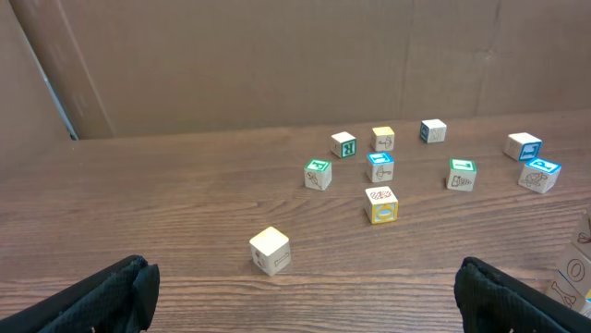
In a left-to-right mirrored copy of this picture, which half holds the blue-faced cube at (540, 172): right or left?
left

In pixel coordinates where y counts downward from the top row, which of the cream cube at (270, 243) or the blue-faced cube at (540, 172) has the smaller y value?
the blue-faced cube

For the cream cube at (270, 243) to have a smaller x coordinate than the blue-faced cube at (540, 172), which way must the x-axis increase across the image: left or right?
right

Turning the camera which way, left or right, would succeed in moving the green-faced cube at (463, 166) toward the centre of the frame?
right

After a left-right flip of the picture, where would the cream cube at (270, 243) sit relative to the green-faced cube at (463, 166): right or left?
right

